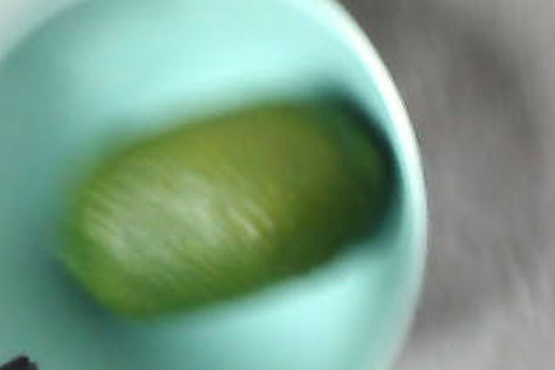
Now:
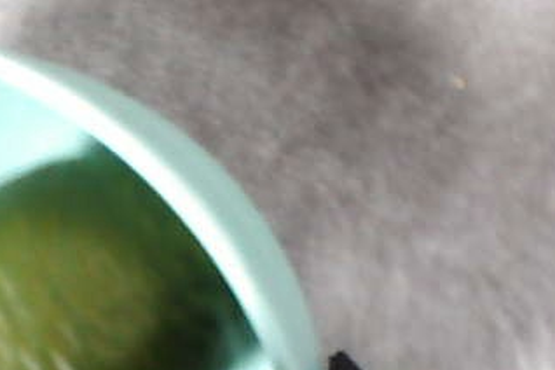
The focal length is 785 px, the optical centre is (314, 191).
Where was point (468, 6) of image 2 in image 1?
[515, 57]
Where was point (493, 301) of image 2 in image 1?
[500, 260]
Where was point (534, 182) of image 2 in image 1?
[541, 180]
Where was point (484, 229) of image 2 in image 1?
[502, 209]
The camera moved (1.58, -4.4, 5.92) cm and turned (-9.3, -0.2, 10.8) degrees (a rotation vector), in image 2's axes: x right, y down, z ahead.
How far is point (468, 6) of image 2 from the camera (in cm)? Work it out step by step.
Match in image 1: (515, 57)
Lens distortion: small
Corrected for the turn = (515, 57) rotated by (9.3, 0.2, -10.8) degrees = (485, -117)
Shift in y = -117 - 6 = -123 px
Pixels from centre = -117 - 191 = -308 px
Depth = (focal length * move down - pixels from centre * move ahead) / shift = (785 * (-4.4) - (-308) * 5.92) / (-123) = (-3454 - (-1823.36)) / (-123) = -1630.64 / (-123) = 13.3 cm
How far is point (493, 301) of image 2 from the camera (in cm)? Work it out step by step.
Match in image 1: (500, 260)
Lens distortion: small
Corrected for the turn = (500, 260) rotated by (9.3, 0.2, -10.8) degrees = (501, 97)
Shift in y = 97 - 301 = -204 px
Pixels from centre = 97 - 191 = -94 px
Depth = (focal length * move down - pixels from centre * move ahead) / shift = (785 * (-4.4) - (-94) * 5.92) / (-204) = (-3454 - (-556.48)) / (-204) = -2897.52 / (-204) = 14.2 cm
